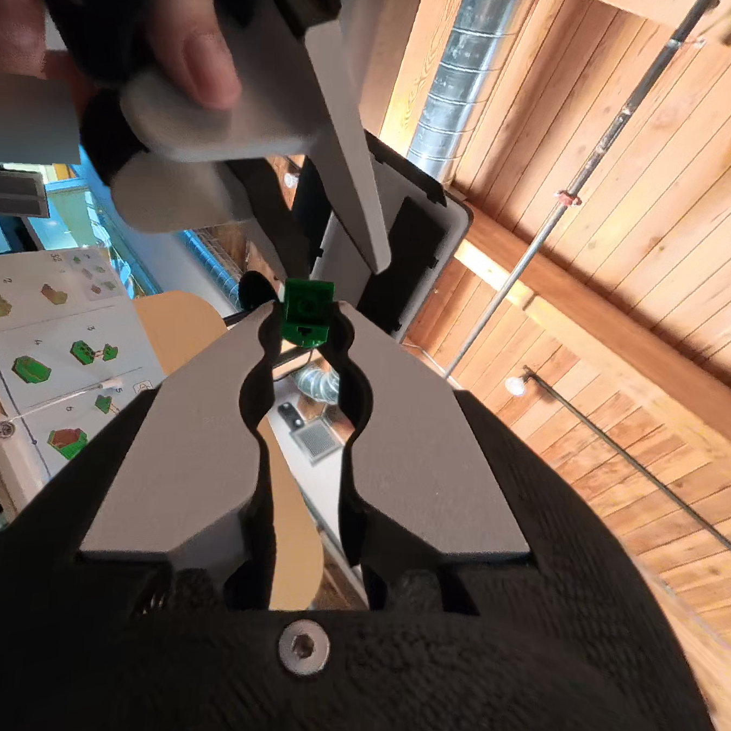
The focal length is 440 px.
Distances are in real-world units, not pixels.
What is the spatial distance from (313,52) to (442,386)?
86 millimetres

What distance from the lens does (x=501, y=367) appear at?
3.239 meters

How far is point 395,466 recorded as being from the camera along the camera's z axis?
0.080 m

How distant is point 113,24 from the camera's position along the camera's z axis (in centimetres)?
8.6

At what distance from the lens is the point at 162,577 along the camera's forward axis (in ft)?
0.198

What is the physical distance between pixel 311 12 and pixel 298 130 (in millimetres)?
26

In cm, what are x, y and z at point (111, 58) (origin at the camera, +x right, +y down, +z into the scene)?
(-5.9, -7.1, 9.1)

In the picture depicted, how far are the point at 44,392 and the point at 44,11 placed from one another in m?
0.294

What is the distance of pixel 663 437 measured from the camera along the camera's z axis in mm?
2665

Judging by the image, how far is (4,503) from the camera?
0.277 metres

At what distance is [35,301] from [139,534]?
35.4cm

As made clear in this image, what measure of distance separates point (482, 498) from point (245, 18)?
124 millimetres

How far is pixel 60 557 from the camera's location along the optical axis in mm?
60

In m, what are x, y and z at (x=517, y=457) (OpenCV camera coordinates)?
(0.026, 0.016, 0.084)

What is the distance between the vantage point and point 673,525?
282.7 cm

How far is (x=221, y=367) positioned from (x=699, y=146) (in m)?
2.604

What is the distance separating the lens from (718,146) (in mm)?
2005

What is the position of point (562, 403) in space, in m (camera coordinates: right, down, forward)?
(1.199, 0.225, 2.953)
